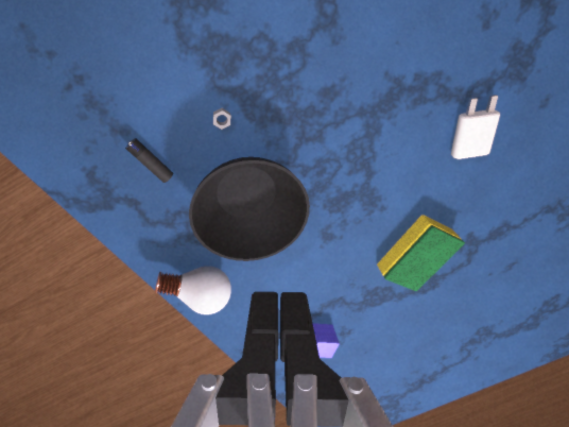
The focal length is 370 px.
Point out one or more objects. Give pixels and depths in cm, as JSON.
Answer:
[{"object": "bowl", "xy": [248, 209], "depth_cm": 41.2}, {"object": "nut", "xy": [221, 124], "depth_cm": 34.8}, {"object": "block", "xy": [326, 340], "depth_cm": 53.0}, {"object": "battery", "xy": [149, 160], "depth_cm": 34.7}, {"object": "plug", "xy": [476, 130], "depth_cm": 39.4}, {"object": "sponge", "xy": [419, 253], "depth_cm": 46.4}]

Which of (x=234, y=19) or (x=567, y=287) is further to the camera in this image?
(x=567, y=287)

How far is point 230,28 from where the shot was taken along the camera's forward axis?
1.012 feet

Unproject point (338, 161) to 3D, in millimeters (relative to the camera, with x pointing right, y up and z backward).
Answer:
(58, 56, -402)

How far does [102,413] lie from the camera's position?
2.044 meters

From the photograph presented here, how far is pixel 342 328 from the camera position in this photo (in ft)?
1.868

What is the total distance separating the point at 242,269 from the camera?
0.466 meters

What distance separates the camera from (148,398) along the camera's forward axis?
2.037 m

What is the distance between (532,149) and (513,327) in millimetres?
352

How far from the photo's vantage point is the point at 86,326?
164.6 centimetres

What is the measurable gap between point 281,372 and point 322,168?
14.71 inches

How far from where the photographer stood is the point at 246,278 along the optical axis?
47.6cm

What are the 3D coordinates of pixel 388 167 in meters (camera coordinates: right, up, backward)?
(0.116, 0.052, -0.418)

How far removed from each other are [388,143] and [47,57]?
33.3cm

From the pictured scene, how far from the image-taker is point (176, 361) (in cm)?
189.8

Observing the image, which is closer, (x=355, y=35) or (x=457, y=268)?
(x=355, y=35)

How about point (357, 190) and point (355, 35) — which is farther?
point (357, 190)

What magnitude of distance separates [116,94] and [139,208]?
0.124 meters
